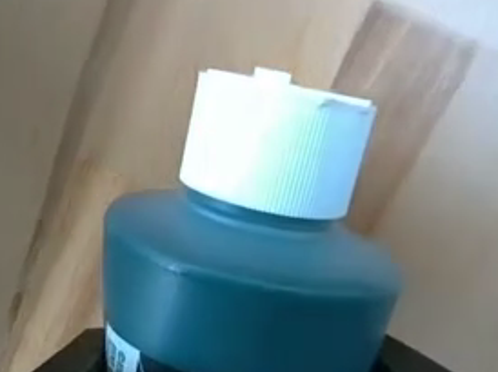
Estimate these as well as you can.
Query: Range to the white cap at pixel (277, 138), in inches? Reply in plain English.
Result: Seen from the camera, the white cap at pixel (277, 138) lies at a depth of 3.2 in.
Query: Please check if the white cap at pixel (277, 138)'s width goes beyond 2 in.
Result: no
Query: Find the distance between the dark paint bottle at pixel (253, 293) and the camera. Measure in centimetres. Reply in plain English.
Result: The z-distance from the camera to the dark paint bottle at pixel (253, 293) is 7.6 cm.
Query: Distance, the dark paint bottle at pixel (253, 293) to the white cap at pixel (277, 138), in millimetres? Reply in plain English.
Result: The 3D distance between the dark paint bottle at pixel (253, 293) and the white cap at pixel (277, 138) comes to 22 mm.
